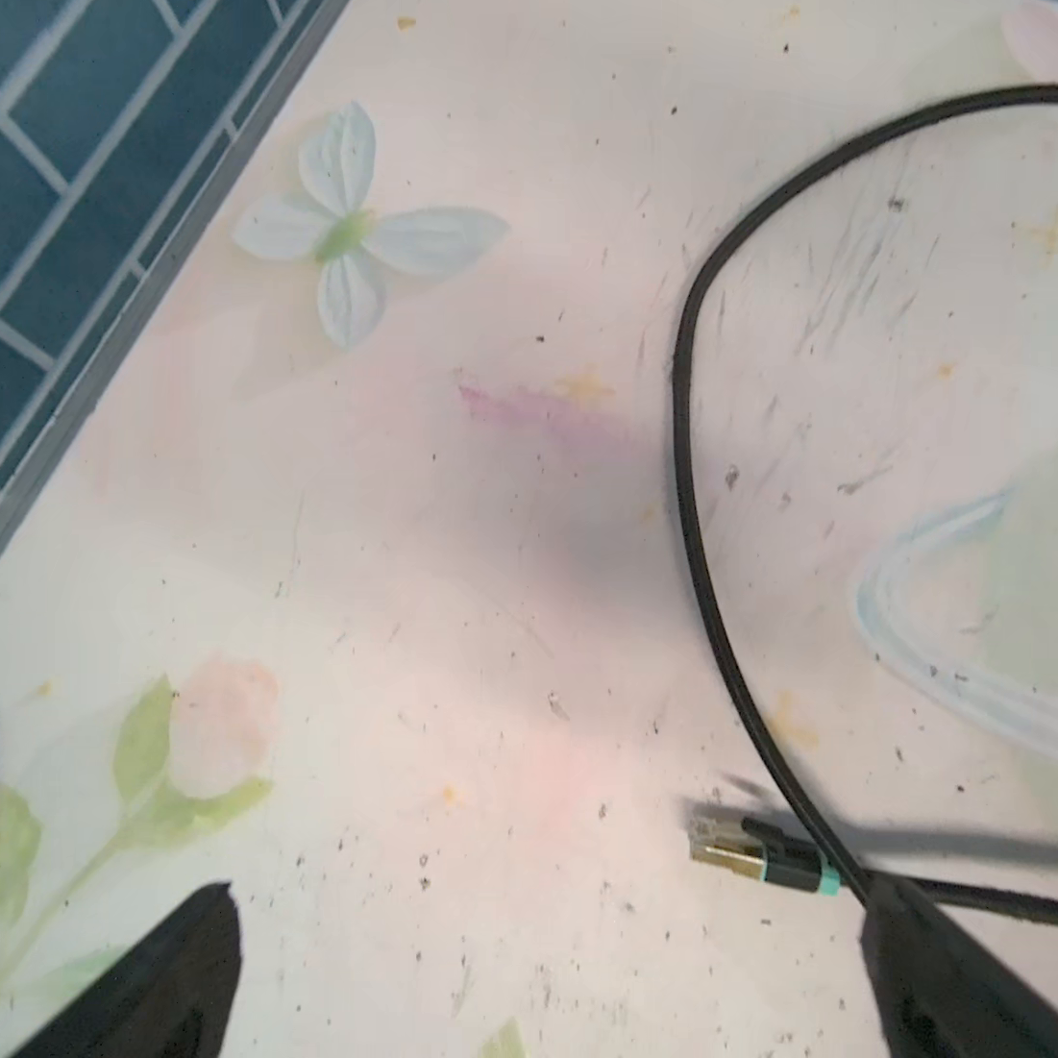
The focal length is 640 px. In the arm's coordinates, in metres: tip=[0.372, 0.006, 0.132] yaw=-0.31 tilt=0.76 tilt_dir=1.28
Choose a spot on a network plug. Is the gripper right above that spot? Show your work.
Network plug: pixel (730, 841)
Going straight down, the gripper lands at: (547, 818)
Offset right in the picture ≈ 0.057 m
Offset up in the picture ≈ -0.006 m
Picture right, in the arm's axes = (cos(yaw), sin(yaw)) = (cos(-0.31), sin(-0.31)) = (0.952, -0.305)
Picture up, in the arm's axes = (-sin(yaw), cos(yaw)) = (0.305, 0.952)
Move = offset right × picture right + offset up × picture up = 0.057 × (0.952, -0.305) + (-0.006) × (0.305, 0.952) = (0.052, -0.023) m
New position = tip + move = (0.372, 0.006) + (0.052, -0.023) = (0.424, -0.017) m
Distance to move = √(0.052² + (-0.023)²) = 0.057 m
Lined up (within 0.02 m)? 0.057 ≥ 0.02, so no
